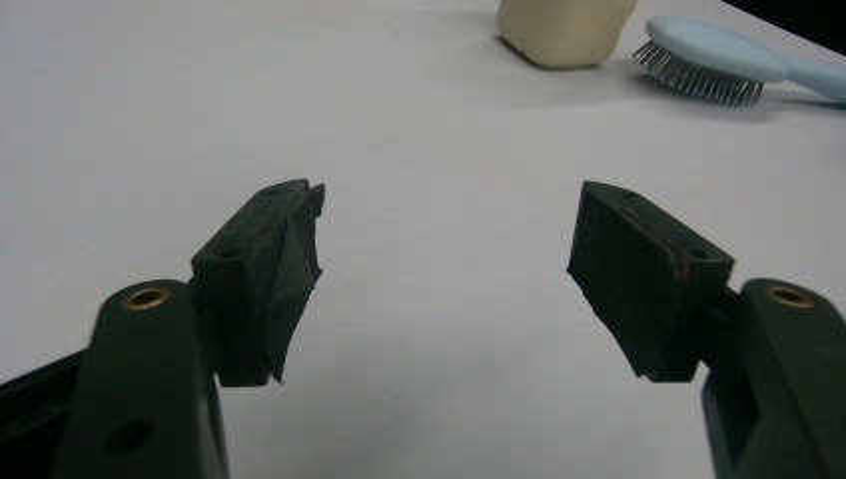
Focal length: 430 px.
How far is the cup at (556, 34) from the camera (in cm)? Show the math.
True size: about 9.2 cm
Edges: (499, 34), (619, 34)
Apparent size = 619 - 499 = 120 px
Depth = focal length * true size / apparent size = 430 * 9.2 / 120 = 33.0 cm
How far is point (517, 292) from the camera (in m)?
0.174
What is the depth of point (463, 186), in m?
0.217
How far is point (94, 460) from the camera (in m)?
0.046
